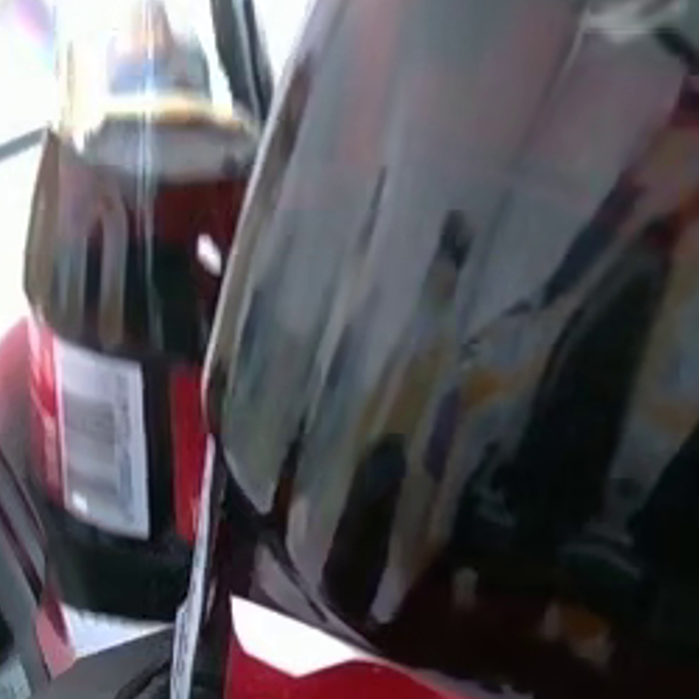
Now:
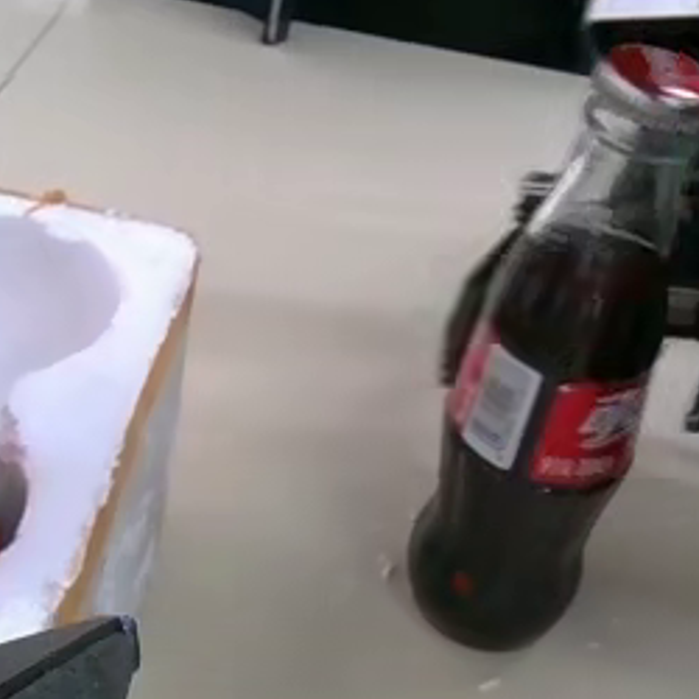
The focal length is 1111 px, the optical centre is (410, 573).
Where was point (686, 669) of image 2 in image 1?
out of view
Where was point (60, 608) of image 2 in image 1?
out of view
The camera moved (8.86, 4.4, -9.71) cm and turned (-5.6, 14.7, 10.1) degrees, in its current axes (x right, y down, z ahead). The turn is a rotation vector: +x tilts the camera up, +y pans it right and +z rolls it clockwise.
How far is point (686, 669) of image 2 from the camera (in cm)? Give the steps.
In image 1: out of view, so can't triangulate
Estimated depth ≈ 36.1 cm
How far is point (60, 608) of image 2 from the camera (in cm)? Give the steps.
In image 1: out of view, so can't triangulate
Estimated depth ≈ 21.6 cm
